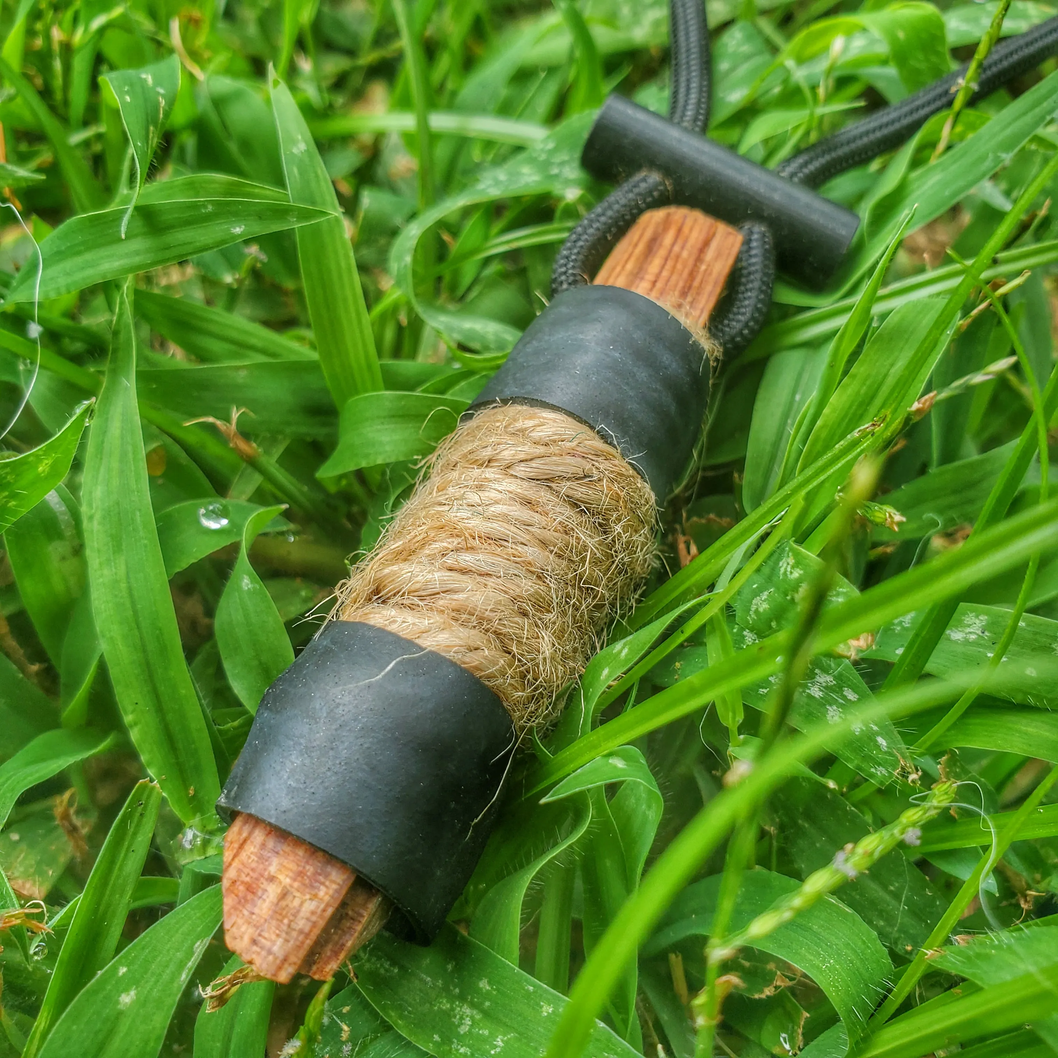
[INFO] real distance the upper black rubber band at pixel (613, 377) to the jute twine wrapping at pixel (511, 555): 2 cm
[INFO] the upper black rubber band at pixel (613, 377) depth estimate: 13 cm
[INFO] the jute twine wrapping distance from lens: 12 cm
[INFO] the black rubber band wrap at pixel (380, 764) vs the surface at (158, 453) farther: the surface at (158, 453)
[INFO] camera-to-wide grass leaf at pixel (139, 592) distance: 13 cm
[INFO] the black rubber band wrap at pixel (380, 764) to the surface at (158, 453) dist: 6 cm
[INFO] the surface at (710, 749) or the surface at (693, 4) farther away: the surface at (693, 4)
